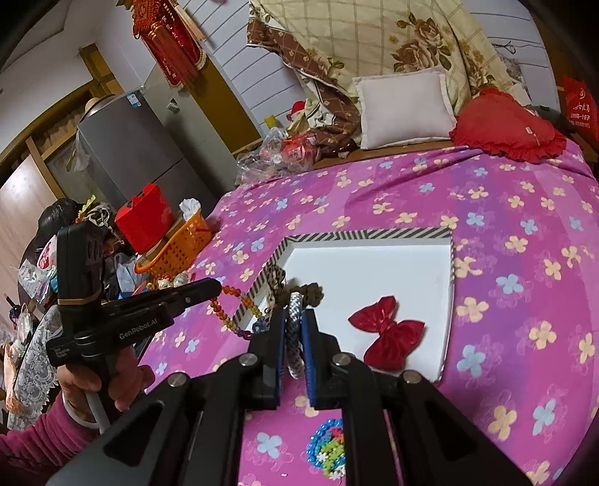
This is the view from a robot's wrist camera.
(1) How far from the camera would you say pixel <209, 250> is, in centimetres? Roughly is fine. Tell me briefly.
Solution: In camera coordinates, pixel <209, 250> has a depth of 74 centimetres.
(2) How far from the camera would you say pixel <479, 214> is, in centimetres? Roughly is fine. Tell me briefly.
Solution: In camera coordinates, pixel <479, 214> has a depth of 30 centimetres.
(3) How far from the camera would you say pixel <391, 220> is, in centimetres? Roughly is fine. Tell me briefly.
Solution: In camera coordinates, pixel <391, 220> has a depth of 41 centimetres.
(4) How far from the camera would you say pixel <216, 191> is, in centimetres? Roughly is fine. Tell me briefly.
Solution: In camera coordinates, pixel <216, 191> has a depth of 190 centimetres.
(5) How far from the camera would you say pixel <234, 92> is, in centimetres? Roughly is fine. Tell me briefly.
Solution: In camera coordinates, pixel <234, 92> has a depth of 112 centimetres.
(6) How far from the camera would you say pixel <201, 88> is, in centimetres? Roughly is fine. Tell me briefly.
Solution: In camera coordinates, pixel <201, 88> has a depth of 116 centimetres.
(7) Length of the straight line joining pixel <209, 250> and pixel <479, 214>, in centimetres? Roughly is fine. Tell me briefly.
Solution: The straight-line distance between pixel <209, 250> and pixel <479, 214> is 76 centimetres.
